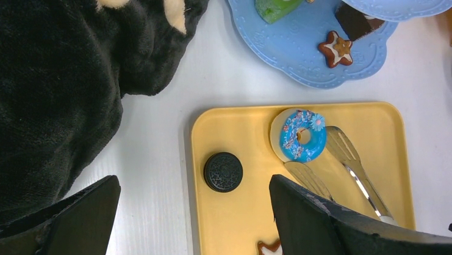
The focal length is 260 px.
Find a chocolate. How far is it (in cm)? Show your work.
Pixel: (357, 22)
Endpoints: (335, 16), (370, 32)
Span in the image = sqrt((370 - 335)**2 + (32 - 16)**2) = 38 px
Actual span ~ 5.0 cm
Depth = focal length * actual span / span in the image = 260 * 5.0 / 38 = 34.2 cm
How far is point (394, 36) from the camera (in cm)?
39.0
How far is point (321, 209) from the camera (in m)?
0.095
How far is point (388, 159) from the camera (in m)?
0.370
